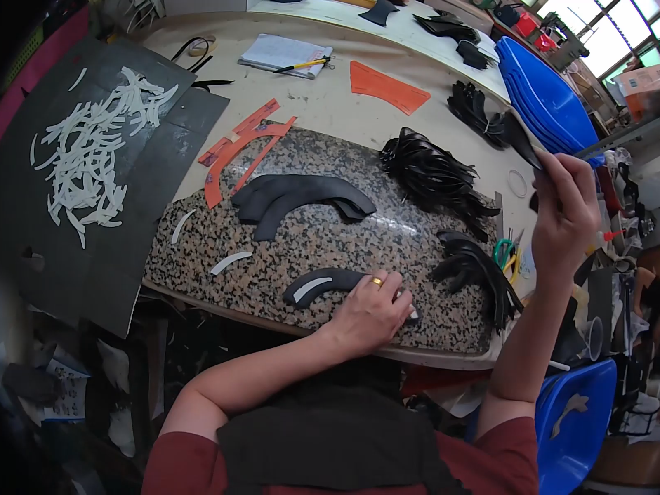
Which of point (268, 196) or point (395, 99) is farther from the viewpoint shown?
point (395, 99)

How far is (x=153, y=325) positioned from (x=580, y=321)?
1431 mm

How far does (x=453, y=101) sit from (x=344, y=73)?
29.1 centimetres

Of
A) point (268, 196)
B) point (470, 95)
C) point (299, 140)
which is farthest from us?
point (470, 95)

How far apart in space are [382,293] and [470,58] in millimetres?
676

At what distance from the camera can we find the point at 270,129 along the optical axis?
438 mm

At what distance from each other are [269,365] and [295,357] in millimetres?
37

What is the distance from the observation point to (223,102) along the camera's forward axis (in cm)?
44.7

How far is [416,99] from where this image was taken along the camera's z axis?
0.537 metres

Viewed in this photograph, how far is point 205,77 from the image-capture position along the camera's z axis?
0.453m

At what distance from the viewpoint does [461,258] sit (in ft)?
1.380

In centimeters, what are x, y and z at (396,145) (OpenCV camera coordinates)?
(12.0, -18.9, 43.3)

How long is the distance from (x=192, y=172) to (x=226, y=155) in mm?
73

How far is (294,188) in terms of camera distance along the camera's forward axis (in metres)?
0.399

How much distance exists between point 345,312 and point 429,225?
23.7cm

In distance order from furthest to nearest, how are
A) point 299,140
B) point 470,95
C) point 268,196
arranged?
point 470,95, point 299,140, point 268,196

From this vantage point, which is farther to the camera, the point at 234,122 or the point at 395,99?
the point at 395,99

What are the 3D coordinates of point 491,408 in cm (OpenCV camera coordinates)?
(22.5, 23.5, 25.5)

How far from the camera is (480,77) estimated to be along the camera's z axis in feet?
1.606

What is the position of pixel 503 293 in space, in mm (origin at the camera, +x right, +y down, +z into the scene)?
(340, 92, 410)

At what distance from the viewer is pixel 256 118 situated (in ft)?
1.485

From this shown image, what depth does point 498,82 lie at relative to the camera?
51.0cm
